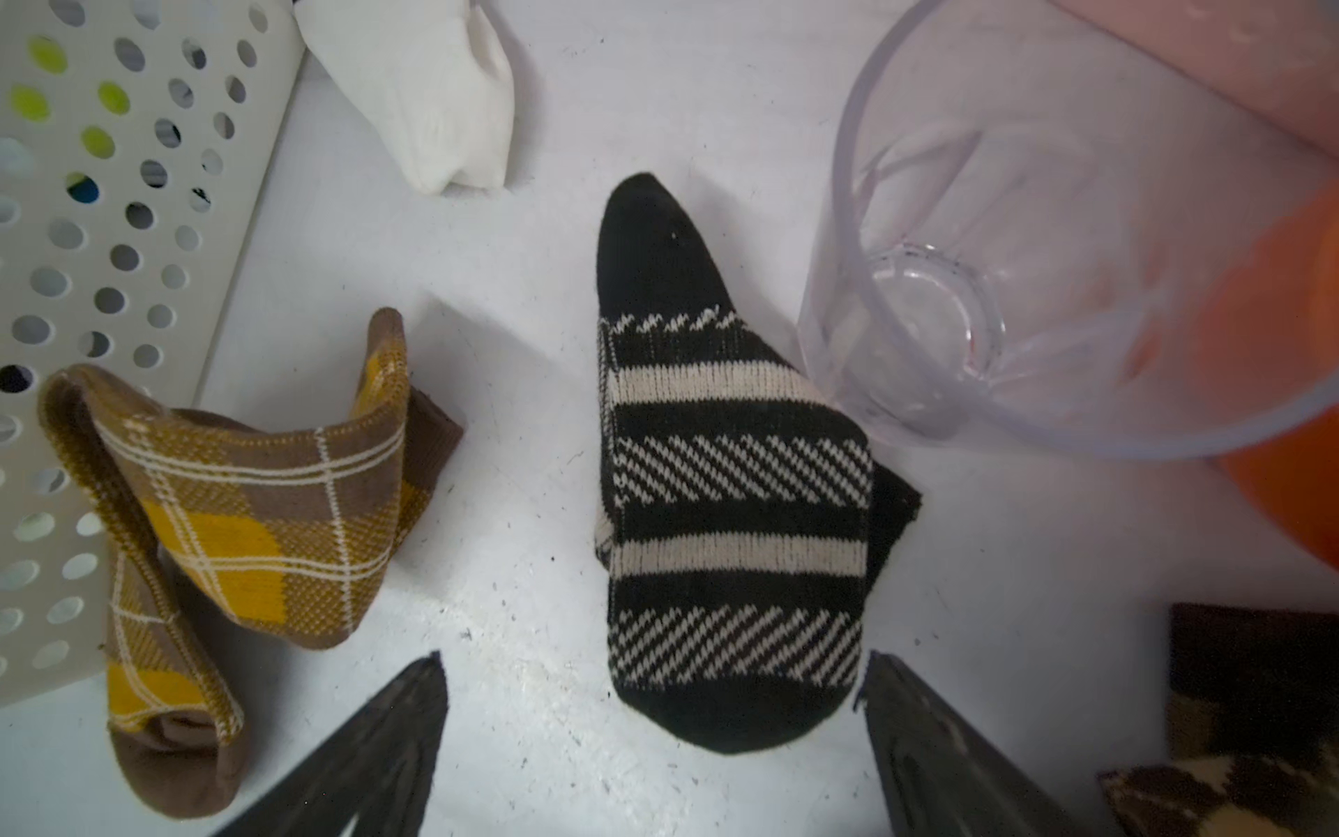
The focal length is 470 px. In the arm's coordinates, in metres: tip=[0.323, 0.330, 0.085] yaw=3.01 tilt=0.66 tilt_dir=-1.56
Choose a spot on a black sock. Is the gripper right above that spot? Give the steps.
Black sock: at (741, 550)
Going straight down, the gripper lands at: (668, 637)
Offset right in the picture ≈ 0.022 m
Offset up in the picture ≈ 0.022 m
Picture right, in the arm's axes = (cos(yaw), sin(yaw)) = (cos(3.01), sin(3.01)) = (-0.991, 0.131)
Picture up, in the arm's axes = (-sin(yaw), cos(yaw)) = (-0.131, -0.991)
Move = offset right · picture right + offset up · picture up = 0.022 · (-0.991, 0.131) + 0.022 · (-0.131, -0.991) = (-0.025, -0.019) m
Target = tip + move = (0.323, 0.330) + (-0.025, -0.019) = (0.298, 0.311) m
Length of the move = √((-0.025)² + (-0.019)²) = 0.031 m
Lined up (within 0.02 m)? 0.031 ≥ 0.02, so no
